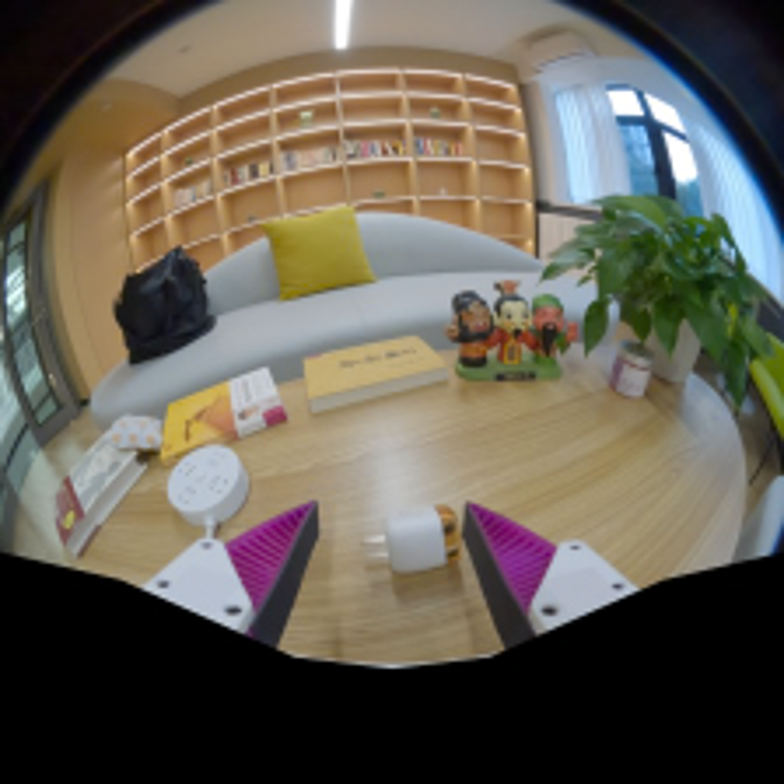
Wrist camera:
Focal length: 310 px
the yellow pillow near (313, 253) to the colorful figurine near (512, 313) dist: 951mm
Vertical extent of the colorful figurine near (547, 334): 106mm
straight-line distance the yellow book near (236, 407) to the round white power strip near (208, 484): 156mm
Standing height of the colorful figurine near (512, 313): 127mm
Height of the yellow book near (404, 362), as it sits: 24mm
